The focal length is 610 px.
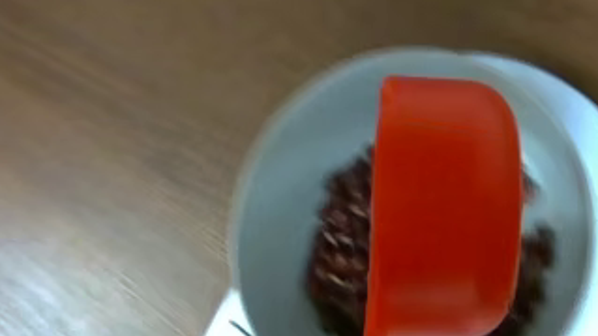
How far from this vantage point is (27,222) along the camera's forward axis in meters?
0.389

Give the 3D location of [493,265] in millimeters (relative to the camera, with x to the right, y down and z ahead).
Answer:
(33, 17, 100)

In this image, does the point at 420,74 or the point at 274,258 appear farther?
the point at 274,258

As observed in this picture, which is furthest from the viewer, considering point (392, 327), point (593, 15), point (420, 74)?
point (593, 15)

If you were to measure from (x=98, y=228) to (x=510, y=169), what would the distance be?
30.1cm

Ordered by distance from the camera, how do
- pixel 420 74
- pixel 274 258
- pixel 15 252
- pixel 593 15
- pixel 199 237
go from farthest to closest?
pixel 15 252
pixel 199 237
pixel 593 15
pixel 274 258
pixel 420 74

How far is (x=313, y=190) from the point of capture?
236 millimetres

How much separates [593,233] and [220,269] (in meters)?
0.201

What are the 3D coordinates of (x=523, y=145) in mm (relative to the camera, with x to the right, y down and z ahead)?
(79, -8, 206)

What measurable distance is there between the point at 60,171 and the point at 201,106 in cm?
10.3

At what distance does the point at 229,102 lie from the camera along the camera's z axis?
0.337m

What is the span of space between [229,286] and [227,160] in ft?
0.216

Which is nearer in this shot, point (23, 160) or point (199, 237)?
point (199, 237)

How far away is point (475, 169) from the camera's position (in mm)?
102

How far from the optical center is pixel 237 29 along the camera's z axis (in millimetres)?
345

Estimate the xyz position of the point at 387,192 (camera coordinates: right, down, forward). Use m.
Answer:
(0.015, 0.004, 0.102)

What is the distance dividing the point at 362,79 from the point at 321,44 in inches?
4.52

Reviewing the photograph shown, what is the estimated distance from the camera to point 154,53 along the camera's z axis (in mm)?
369

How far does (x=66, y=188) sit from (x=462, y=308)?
32.4 cm

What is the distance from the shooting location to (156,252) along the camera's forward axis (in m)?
0.340

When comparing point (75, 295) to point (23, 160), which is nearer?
point (75, 295)

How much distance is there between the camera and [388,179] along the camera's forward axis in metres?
0.102

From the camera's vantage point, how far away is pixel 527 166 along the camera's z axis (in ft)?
0.694
